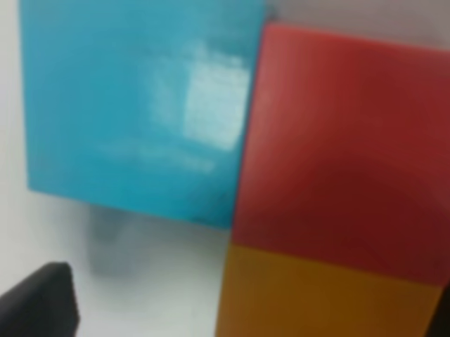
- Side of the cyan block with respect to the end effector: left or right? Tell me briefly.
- Should be left.
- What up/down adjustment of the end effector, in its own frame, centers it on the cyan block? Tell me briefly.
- Just 56 millimetres up.
